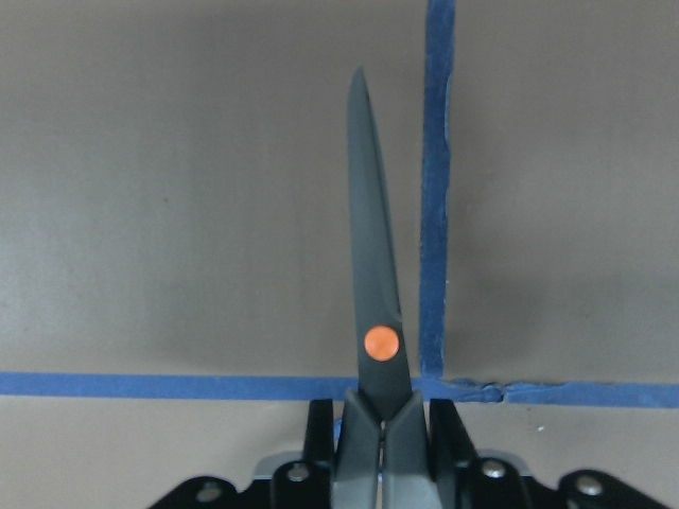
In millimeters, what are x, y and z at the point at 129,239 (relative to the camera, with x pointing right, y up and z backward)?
(-84, 6, -193)

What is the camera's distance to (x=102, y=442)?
0.671 feet

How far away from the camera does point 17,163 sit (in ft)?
0.623

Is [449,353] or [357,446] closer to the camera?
[357,446]

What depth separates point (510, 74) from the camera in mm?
179

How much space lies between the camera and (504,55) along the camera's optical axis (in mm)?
178

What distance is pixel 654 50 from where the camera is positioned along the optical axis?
17.6 centimetres

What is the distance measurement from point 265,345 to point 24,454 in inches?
4.52

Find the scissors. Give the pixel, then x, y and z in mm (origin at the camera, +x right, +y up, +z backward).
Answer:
(373, 309), at (9, -16, -141)

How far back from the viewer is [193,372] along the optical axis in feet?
0.654

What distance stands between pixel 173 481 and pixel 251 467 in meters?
0.034

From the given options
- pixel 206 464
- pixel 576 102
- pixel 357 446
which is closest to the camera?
pixel 357 446

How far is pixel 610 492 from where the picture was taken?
4.02 inches

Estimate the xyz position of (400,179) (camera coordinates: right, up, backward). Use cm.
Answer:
(2.1, 2.8, -18.6)

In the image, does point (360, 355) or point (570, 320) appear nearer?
point (360, 355)

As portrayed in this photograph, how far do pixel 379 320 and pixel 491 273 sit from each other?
2.70 inches

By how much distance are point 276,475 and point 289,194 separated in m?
0.106

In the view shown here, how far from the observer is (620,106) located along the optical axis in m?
0.179
